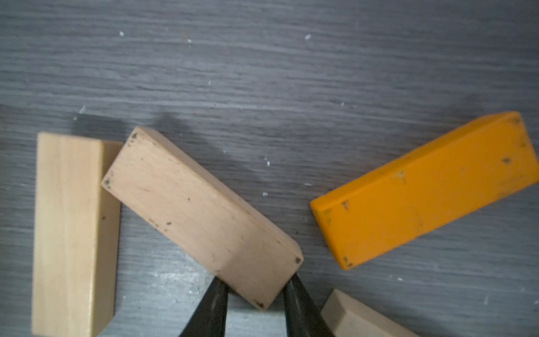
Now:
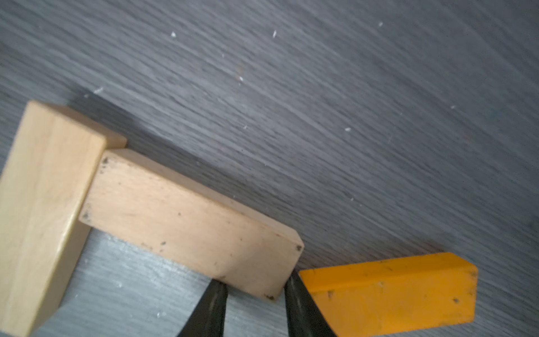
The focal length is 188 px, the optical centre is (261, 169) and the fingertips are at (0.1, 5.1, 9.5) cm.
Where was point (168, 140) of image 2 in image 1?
[149, 125]
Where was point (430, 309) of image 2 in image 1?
[477, 182]
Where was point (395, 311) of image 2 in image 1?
[434, 199]
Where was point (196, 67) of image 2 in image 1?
[149, 51]
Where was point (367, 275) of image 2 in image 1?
[384, 172]
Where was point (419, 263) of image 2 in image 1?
[447, 138]
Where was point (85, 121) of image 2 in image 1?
[81, 135]
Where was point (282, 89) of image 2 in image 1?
[229, 31]
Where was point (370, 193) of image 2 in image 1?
[359, 89]
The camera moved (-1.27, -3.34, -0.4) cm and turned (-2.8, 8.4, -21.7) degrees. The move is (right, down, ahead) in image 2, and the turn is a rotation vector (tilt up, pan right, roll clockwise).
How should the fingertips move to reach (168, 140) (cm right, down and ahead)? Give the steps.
In image 1: (149, 125)
Lens distortion: small
Without the rotation = (149, 125) rotated by (2.8, -8.4, 21.7) degrees = (136, 62)
Parallax in y = 62 - 140 = -78 px
Pixels from centre = 62 - 169 = -107 px
Depth = (focal length · move down - pixels from centre · move ahead) / parallax = (188 · (-3.34) - (-107) · (-0.4)) / (-78) = (-627.92 - 42.8) / (-78) = -670.72 / (-78) = 8.6 cm
Right of the camera = (x - centre x) · depth / focal length = (168 - 261) · 8.6 / 188 = -4.3 cm
Down from the camera = (y - centre y) · depth / focal length = (140 - 169) · 8.6 / 188 = -1.3 cm
From the fingertips = (right, down, depth) - fingertips = (-4.3, -1.3, 8.6) - (0.1, 5.1, 9.5) = (-4.4, -6.4, -0.9) cm
Is that point where the fingertips would close? no
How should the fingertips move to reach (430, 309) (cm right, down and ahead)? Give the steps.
In image 1: (477, 182)
Lens distortion: small, but non-square pixels can throw off triangulation
Depth ≈ 9.2 cm
Right of the camera ≈ 8.4 cm
Down from the camera ≈ 6.4 cm
From the fingertips = (right, down, depth) - fingertips = (8.4, 6.4, 9.2) - (0.1, 5.1, 9.5) = (8.3, 1.3, -0.3) cm
Is that point where the fingertips would close? no
